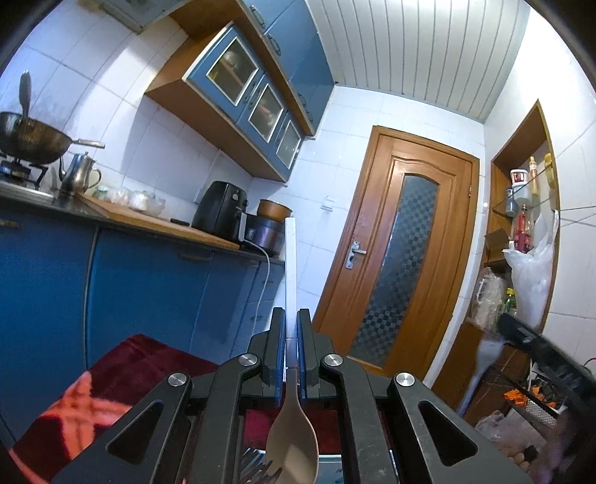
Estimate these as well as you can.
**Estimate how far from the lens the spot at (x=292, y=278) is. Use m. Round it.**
0.13 meters

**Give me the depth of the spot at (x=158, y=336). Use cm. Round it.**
65 centimeters

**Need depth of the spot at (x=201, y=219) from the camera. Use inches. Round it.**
43 inches

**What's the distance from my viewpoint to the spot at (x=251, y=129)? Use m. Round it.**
1.04 meters

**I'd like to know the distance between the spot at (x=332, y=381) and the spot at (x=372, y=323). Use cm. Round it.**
142 centimeters

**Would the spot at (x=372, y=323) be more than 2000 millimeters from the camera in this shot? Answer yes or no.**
No

